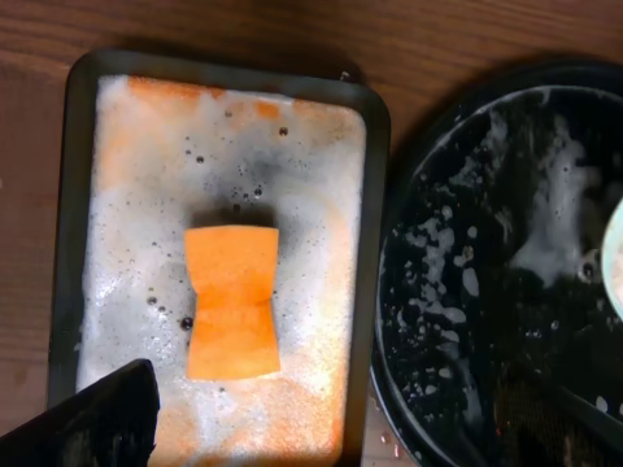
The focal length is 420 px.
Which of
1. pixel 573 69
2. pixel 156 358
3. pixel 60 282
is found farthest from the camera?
pixel 573 69

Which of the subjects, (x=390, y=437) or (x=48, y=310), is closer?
(x=48, y=310)

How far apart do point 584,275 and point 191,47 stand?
13.08 inches

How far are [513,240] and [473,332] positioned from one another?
74 mm

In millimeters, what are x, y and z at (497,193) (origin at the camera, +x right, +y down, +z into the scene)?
(136, -29, 303)

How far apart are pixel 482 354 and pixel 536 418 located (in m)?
0.247

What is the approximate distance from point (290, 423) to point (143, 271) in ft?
0.461

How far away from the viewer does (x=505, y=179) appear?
0.303 meters

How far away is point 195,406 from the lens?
27.8 cm

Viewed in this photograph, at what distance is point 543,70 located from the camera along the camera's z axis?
29.9 cm

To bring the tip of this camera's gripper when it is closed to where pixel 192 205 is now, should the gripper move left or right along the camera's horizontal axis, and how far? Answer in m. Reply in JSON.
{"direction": "left", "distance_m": 0.079}

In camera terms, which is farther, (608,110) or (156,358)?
(608,110)

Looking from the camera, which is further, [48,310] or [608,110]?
[608,110]

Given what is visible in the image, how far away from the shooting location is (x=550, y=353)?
1.033 feet

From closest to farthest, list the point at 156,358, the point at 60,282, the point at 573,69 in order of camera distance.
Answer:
the point at 60,282 < the point at 156,358 < the point at 573,69

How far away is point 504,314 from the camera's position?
0.307m

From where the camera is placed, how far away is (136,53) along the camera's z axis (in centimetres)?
25.1

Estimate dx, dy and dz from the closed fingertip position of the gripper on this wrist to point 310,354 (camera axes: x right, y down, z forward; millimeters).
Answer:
(-3, 49, 192)

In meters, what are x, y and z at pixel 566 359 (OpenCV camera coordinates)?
(0.198, 0.098, 0.318)

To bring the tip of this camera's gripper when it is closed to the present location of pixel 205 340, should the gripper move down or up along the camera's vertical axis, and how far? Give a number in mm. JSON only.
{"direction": "down", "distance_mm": 30}

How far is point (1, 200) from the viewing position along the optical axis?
0.262 metres

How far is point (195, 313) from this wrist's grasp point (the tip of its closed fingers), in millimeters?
198

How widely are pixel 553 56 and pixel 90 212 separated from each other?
355 mm

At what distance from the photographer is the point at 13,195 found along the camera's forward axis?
0.864 ft

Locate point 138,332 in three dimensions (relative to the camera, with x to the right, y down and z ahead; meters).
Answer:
(-0.110, 0.063, 0.271)

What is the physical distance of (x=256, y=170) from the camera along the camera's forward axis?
0.922 feet

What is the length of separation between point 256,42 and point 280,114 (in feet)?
0.172
